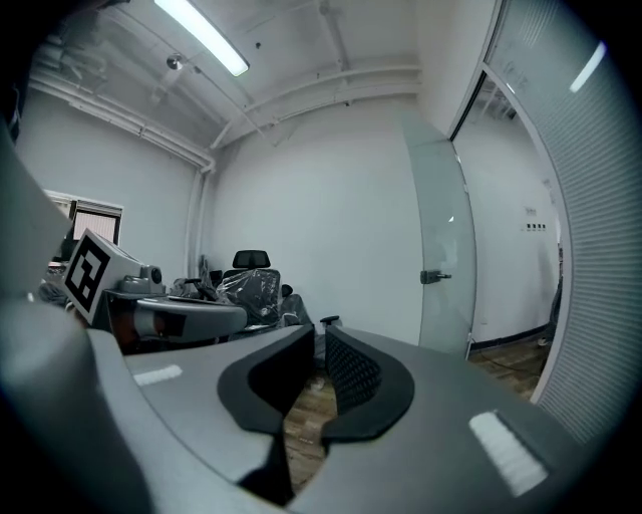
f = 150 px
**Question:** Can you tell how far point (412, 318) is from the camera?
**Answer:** 4.3 ft

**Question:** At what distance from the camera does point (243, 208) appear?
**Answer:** 6.7 ft

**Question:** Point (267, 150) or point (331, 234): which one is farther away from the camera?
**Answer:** point (267, 150)

